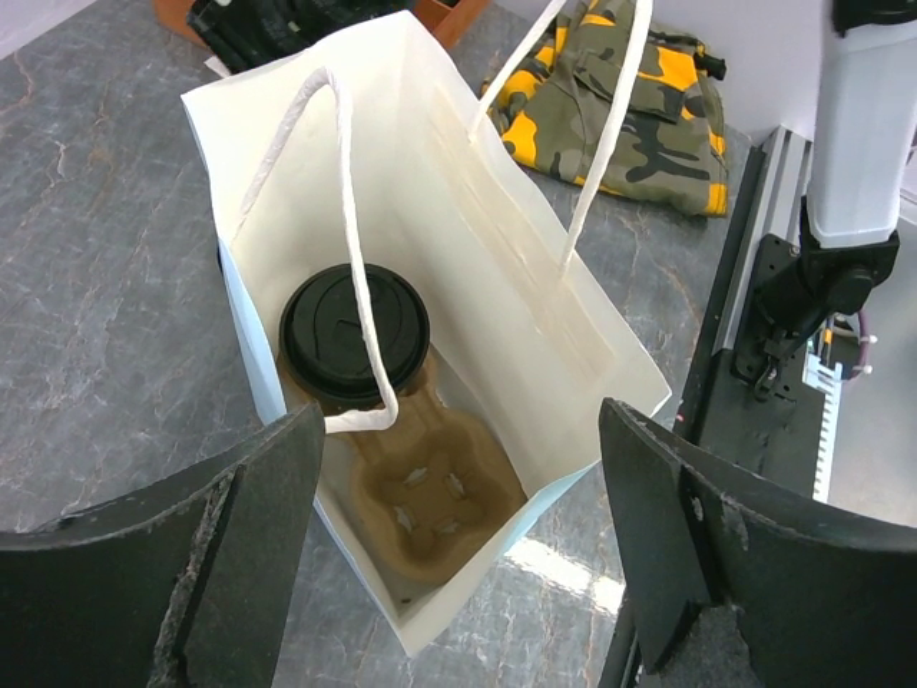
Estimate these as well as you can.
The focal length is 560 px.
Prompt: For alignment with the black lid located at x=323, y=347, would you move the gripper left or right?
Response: Left for the black lid located at x=323, y=347.

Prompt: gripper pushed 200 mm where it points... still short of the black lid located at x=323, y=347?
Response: no

